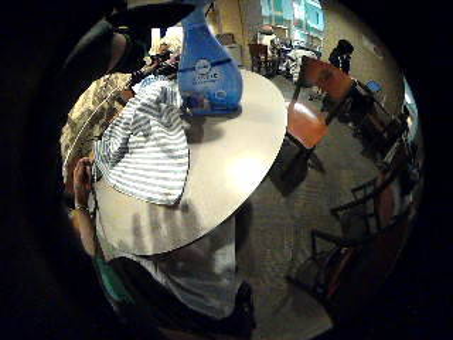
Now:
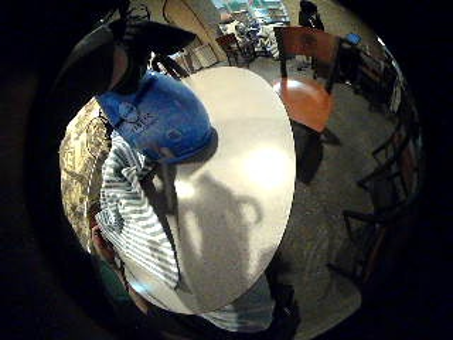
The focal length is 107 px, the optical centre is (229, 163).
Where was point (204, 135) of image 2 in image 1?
[236, 103]
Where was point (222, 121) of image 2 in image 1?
[247, 101]
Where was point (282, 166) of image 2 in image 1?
[279, 130]
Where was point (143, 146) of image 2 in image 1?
[191, 93]
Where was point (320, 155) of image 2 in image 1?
[303, 175]
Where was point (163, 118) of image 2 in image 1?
[223, 80]
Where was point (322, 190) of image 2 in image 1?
[297, 206]
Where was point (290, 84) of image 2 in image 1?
[297, 107]
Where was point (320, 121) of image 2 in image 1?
[311, 141]
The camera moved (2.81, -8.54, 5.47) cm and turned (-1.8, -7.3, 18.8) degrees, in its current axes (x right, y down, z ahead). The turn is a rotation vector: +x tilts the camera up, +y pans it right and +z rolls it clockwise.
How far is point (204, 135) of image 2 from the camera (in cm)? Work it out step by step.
Match in image 1: (236, 103)
Lens distortion: too large to triangulate
Depth by eye ≈ 12.2 cm
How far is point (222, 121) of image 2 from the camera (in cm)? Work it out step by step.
Match in image 1: (247, 101)
Lens distortion: too large to triangulate
Depth by eye ≈ 14.4 cm
